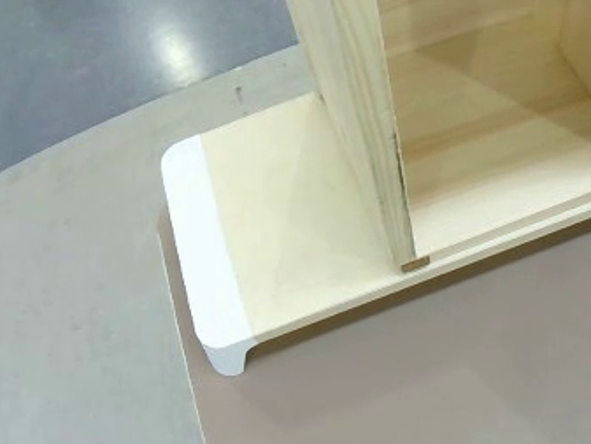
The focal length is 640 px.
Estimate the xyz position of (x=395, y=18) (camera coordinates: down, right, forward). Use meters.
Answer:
(-0.165, 0.076, 0.492)

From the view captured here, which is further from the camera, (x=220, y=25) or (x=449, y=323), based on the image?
(x=220, y=25)

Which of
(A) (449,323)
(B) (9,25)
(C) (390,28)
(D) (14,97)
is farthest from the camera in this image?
(B) (9,25)

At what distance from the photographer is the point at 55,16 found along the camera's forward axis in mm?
2158

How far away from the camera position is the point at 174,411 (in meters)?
1.369

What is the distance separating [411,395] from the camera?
1.462 ft

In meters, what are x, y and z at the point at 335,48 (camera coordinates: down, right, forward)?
(-0.075, 0.016, 0.268)

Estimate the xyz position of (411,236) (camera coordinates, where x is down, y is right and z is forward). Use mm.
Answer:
(8, 73, 397)

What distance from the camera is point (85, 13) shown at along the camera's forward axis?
83.27 inches

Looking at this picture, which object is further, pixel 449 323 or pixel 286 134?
pixel 286 134

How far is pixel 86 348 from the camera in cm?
149.5

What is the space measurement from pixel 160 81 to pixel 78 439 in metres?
1.032

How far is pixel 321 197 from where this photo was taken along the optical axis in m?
0.485

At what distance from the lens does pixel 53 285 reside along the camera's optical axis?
5.266 ft

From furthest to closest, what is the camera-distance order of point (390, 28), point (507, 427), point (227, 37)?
point (227, 37)
point (390, 28)
point (507, 427)

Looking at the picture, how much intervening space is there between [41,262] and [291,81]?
2.753ft

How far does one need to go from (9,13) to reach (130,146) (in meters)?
1.041

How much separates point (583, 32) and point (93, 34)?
1.908 meters

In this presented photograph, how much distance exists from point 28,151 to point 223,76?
2.126 feet

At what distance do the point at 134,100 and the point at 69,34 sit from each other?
1.641 feet

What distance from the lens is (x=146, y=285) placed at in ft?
5.042

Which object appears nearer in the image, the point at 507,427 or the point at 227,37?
the point at 507,427

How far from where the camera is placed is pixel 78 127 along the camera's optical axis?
1.845 metres
